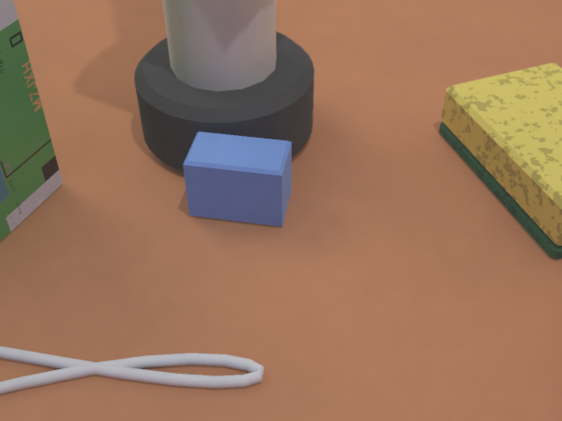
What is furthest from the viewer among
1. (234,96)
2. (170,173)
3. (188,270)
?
(170,173)

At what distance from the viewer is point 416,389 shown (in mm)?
230

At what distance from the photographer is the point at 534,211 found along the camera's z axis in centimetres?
27.3

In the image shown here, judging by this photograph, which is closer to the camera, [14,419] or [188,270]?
[14,419]

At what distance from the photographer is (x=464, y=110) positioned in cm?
30.2

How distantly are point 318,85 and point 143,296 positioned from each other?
14.9 cm

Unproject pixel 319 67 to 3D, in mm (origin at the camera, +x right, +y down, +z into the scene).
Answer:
(19, -71, 370)

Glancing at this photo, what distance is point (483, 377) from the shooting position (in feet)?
0.765

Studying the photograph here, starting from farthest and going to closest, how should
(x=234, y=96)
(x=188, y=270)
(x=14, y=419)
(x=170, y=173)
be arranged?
(x=170, y=173), (x=234, y=96), (x=188, y=270), (x=14, y=419)

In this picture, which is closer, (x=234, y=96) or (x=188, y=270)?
(x=188, y=270)

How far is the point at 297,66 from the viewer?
0.305 m

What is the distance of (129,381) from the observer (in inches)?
9.19

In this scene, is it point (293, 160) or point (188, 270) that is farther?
point (293, 160)

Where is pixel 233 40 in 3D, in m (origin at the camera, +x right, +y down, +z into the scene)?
(-0.018, -0.064, 0.278)

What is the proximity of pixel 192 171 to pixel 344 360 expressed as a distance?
0.089 metres

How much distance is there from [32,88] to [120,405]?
4.75 inches

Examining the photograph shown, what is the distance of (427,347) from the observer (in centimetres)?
24.2

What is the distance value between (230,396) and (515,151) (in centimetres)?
14.0

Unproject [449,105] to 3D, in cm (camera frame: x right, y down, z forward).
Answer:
(7.1, -4.4, 31.3)

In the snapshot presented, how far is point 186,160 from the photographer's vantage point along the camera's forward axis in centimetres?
27.1

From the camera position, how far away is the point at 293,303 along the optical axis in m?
0.257

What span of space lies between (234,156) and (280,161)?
0.017 meters

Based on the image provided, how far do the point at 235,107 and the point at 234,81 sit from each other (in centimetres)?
1.3
